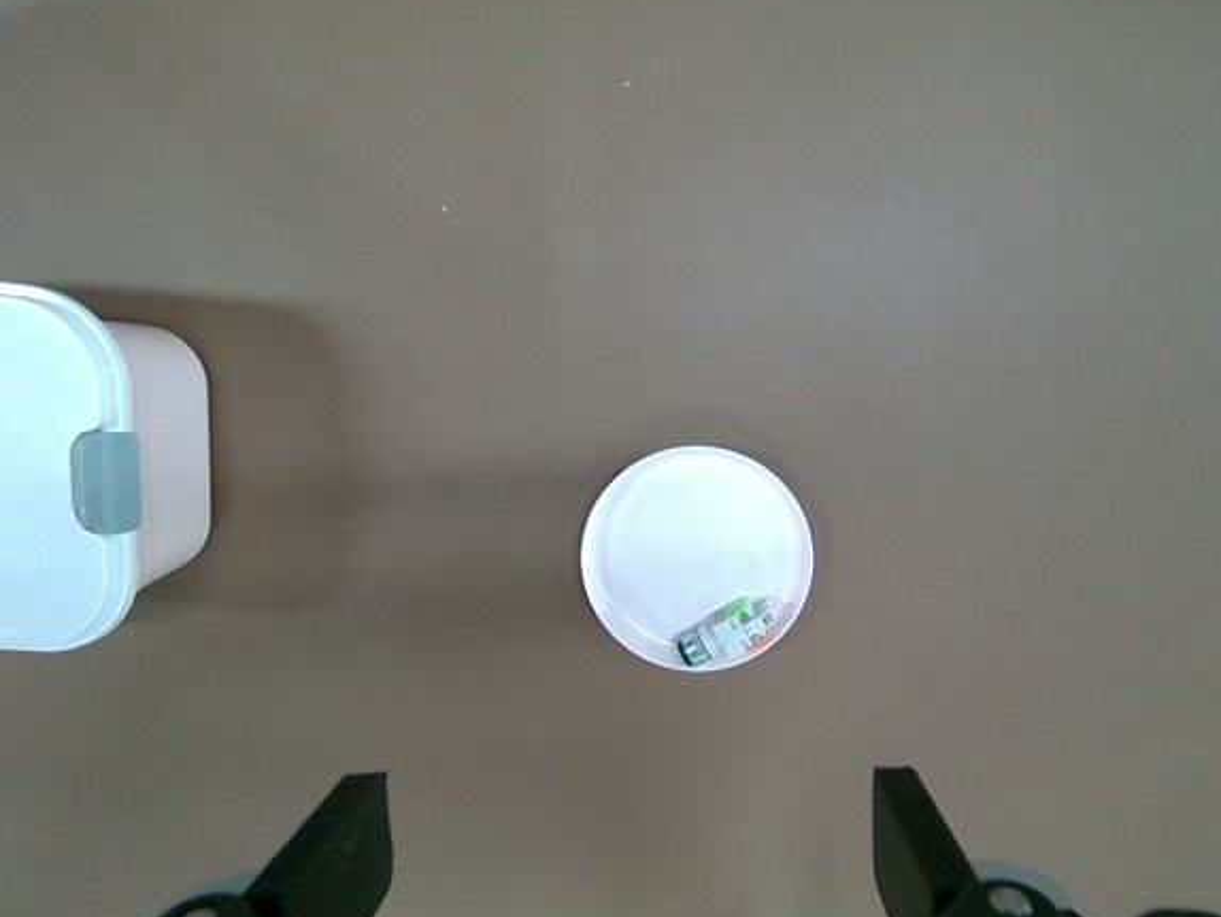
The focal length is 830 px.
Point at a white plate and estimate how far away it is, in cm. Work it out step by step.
Position in the image: (696, 526)
Opposite edges: (581, 559), (813, 559)
Span in pixels = 813 - 581 = 232 px
True span ≈ 18.6 cm
Distance = focal length * true span / span in pixels = 830 * 18.6 / 232 = 66.5 cm
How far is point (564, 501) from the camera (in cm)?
66.9
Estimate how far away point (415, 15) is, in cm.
60.8
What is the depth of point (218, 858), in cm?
73.4
